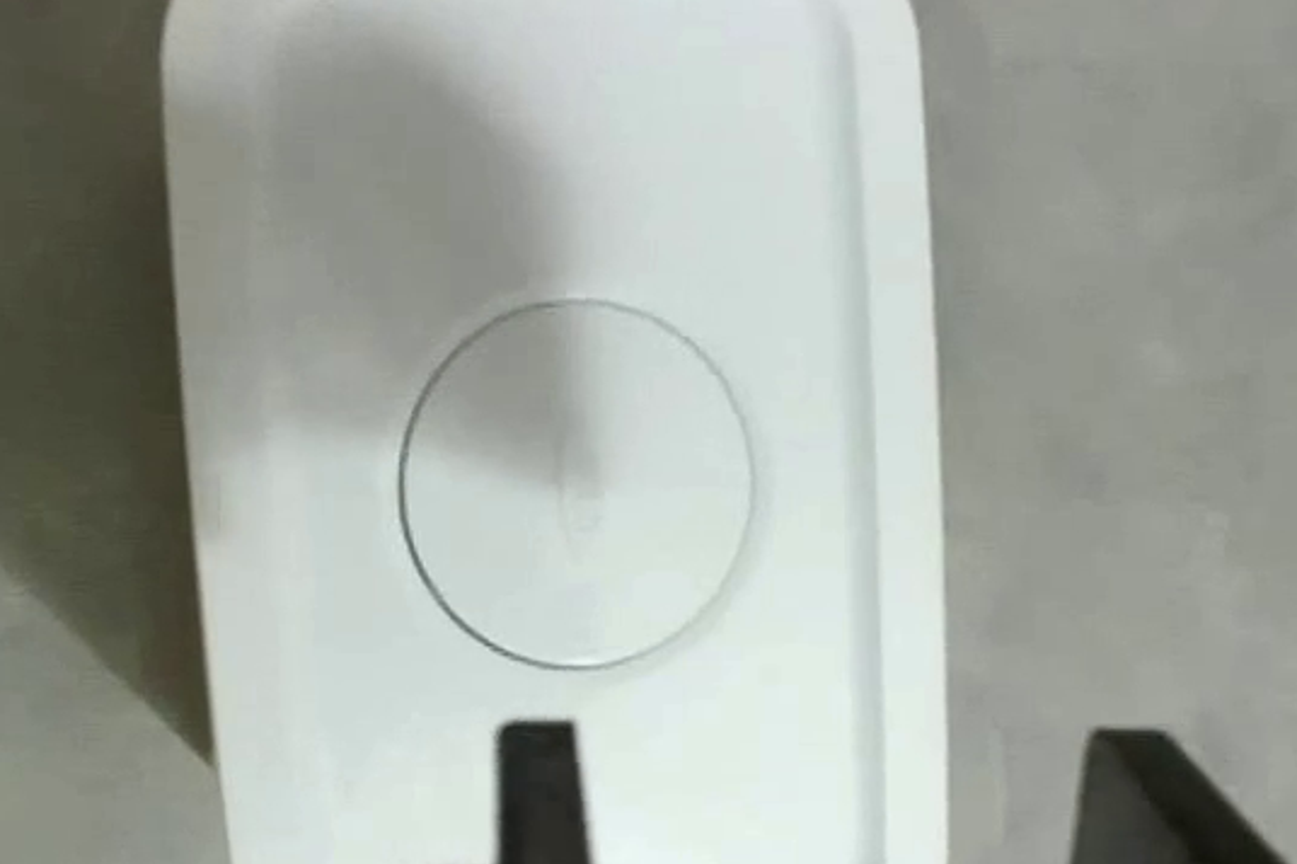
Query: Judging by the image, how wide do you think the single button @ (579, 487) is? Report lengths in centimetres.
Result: 4.9 centimetres
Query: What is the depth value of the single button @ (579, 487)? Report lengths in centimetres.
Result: 24.1 centimetres
